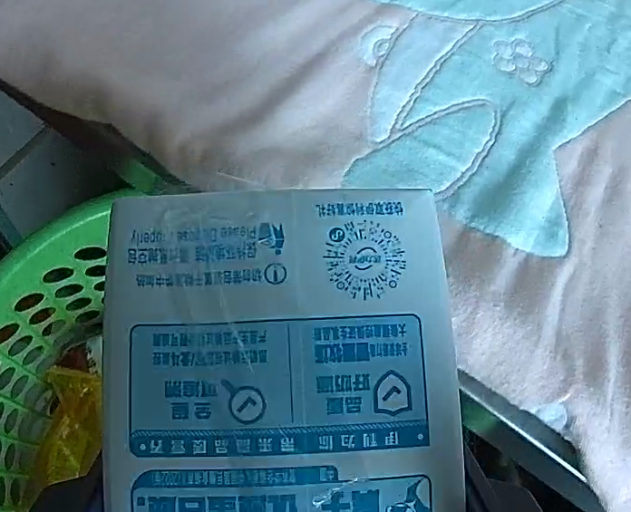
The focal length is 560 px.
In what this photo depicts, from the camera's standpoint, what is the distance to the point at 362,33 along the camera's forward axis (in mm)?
291

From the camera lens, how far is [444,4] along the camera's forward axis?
318 mm

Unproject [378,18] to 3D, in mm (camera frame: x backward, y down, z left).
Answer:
(-299, -136, -37)

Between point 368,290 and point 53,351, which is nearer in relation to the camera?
point 368,290

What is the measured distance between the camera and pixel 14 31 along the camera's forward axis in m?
0.247

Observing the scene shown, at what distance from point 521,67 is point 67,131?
0.256m

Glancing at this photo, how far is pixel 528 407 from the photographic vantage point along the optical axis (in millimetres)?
201

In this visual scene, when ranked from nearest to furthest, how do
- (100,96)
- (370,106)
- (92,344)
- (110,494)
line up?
(110,494) < (100,96) < (370,106) < (92,344)

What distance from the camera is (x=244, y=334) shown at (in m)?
0.094

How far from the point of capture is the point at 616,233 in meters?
0.260

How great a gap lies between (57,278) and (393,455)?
0.268m

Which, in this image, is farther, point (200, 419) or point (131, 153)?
point (131, 153)

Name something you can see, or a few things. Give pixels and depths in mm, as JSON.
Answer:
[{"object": "milk carton", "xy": [284, 465], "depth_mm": 87}, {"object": "green basket", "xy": [12, 345], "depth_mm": 287}]

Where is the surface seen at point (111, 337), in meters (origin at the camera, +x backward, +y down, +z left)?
(-0.093, 0.014, 0.036)

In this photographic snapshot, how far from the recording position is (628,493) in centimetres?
19.3

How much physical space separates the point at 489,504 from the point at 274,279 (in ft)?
0.178

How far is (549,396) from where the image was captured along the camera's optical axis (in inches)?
7.68
